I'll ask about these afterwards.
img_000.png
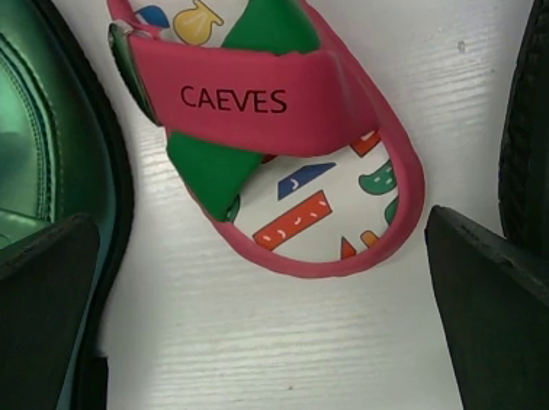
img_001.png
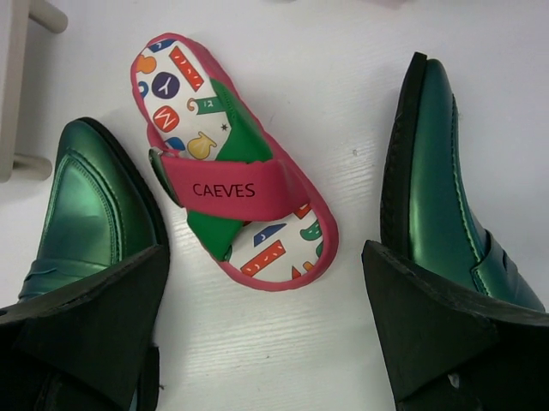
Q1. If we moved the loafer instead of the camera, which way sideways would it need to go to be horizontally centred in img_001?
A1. left

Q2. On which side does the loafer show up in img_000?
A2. left

